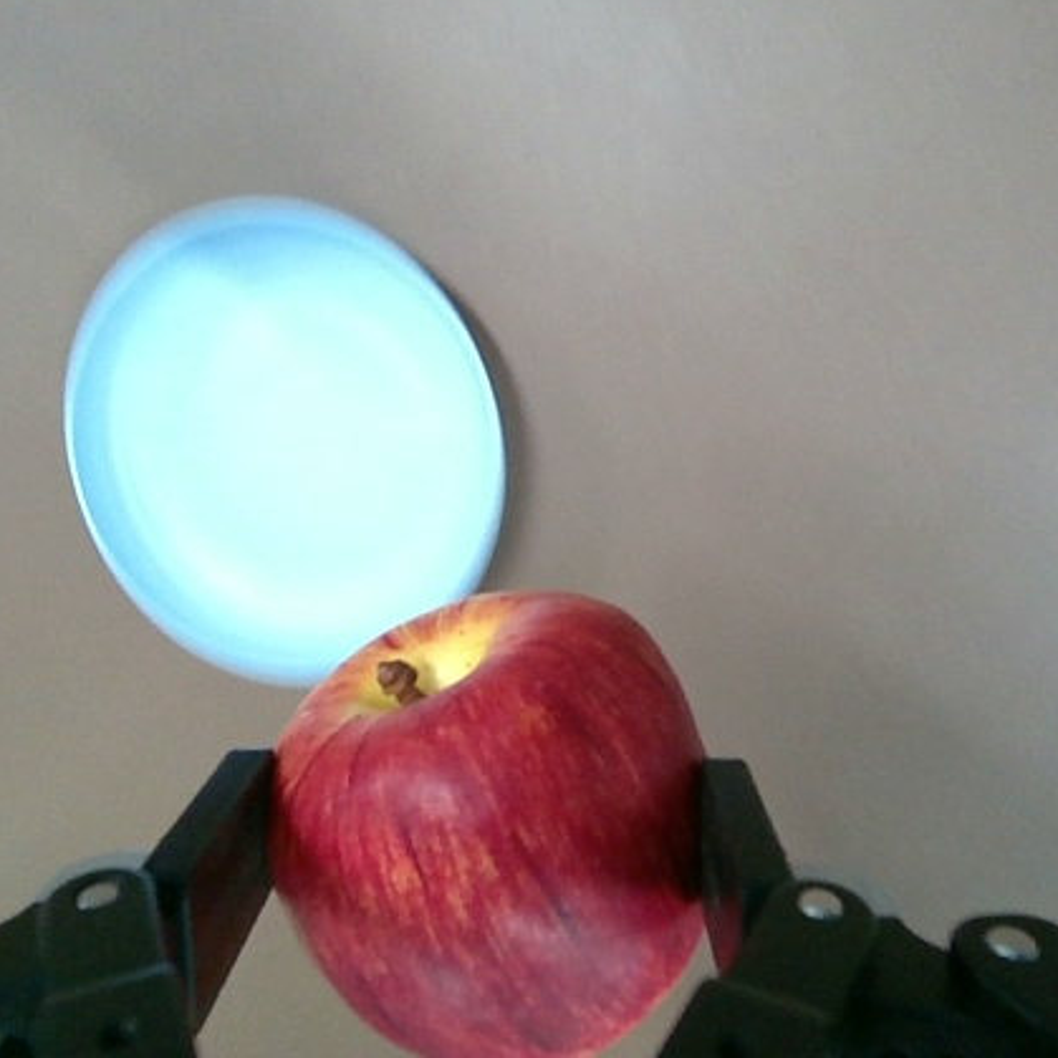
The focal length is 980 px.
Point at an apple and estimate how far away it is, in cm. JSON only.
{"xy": [486, 804], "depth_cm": 12.5}
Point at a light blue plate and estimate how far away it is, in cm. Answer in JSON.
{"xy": [284, 425], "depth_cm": 42.5}
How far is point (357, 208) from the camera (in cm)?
40.6
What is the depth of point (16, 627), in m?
0.484
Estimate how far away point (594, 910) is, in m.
0.126
